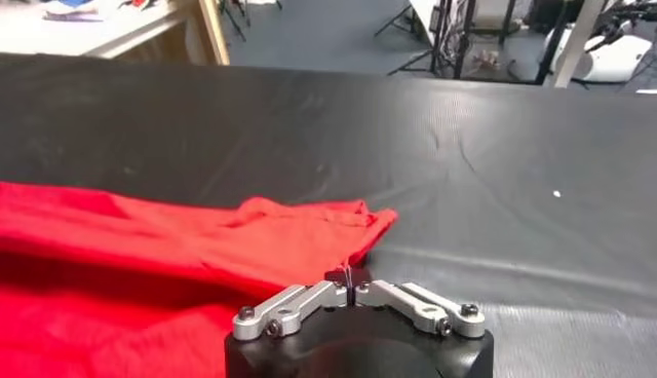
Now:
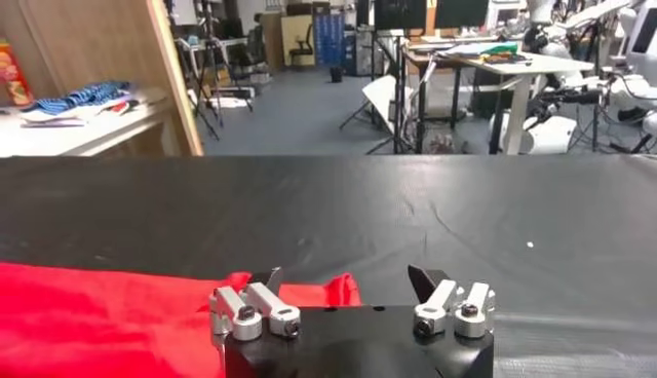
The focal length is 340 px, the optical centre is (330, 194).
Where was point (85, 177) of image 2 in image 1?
[108, 81]
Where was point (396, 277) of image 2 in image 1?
[412, 212]
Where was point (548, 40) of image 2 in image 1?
out of view
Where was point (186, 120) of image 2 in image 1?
[209, 21]
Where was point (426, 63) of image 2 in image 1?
out of view
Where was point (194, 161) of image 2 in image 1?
[218, 71]
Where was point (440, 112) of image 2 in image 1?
[490, 23]
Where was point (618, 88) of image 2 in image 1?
out of view
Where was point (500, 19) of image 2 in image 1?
out of view
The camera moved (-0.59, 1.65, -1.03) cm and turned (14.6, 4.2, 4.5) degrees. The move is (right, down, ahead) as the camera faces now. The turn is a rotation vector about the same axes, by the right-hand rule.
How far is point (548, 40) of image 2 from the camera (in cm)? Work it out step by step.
In image 1: out of view, so can't triangulate
Estimated depth ≈ 203.5 cm
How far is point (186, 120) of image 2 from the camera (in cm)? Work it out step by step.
In image 1: (209, 21)
Lens distortion: small
Corrected for the turn = (209, 21) rotated by (-14.6, -4.2, -4.5) degrees = (183, 126)
Parallax in y = 126 − 120 = 6 px, too small to triangulate
Estimated depth ≈ 108.4 cm
